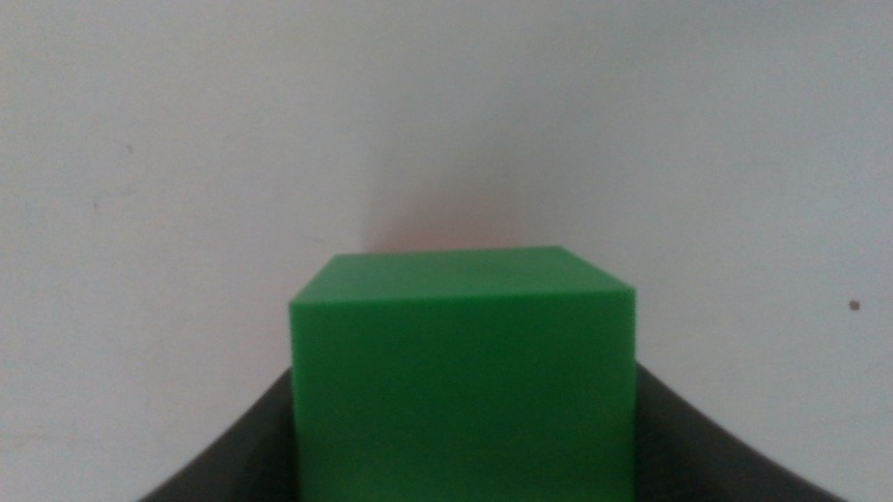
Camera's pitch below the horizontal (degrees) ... 85
